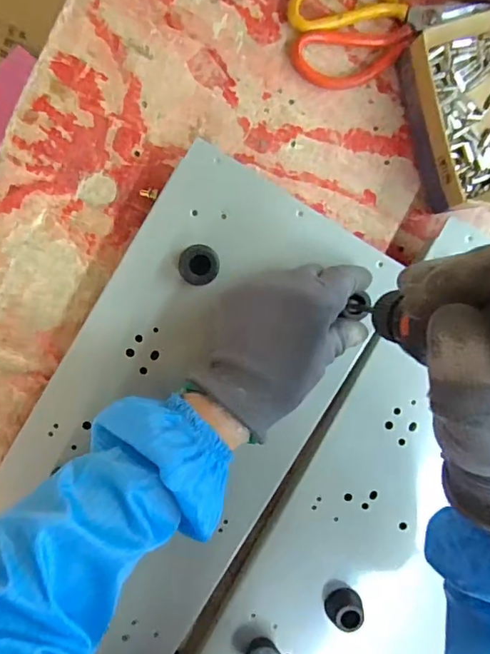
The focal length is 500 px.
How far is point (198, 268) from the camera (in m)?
0.369
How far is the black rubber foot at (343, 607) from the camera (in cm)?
40.4
